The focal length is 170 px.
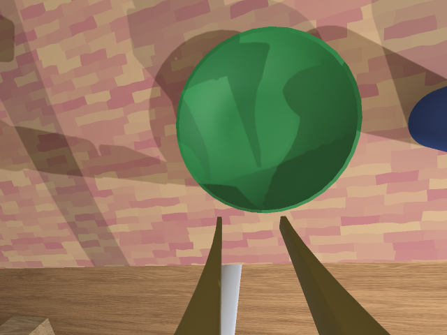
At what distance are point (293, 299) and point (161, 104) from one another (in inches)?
51.14

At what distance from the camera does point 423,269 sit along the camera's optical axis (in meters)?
0.869

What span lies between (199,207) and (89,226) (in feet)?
0.565

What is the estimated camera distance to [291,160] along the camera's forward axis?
17.6 cm

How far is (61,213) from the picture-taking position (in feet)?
0.838

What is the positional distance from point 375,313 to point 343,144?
138.3 cm

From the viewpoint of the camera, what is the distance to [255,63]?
156 mm

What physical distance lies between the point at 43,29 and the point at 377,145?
1.256 ft

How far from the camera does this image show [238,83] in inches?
6.63

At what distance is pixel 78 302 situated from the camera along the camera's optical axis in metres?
1.401

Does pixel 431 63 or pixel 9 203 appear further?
pixel 9 203

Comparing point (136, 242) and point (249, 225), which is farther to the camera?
point (136, 242)

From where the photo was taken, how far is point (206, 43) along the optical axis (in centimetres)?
17.3

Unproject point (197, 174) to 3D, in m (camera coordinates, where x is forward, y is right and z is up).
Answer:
(0.172, -0.026, -0.007)

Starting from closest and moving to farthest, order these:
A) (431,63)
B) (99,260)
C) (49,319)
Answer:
(431,63), (99,260), (49,319)

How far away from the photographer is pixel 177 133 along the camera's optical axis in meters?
0.164

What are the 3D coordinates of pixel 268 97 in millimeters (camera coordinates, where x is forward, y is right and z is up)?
(169, 43, 68)
